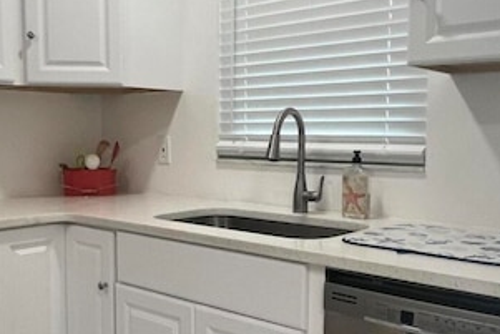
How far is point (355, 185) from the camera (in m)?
1.969
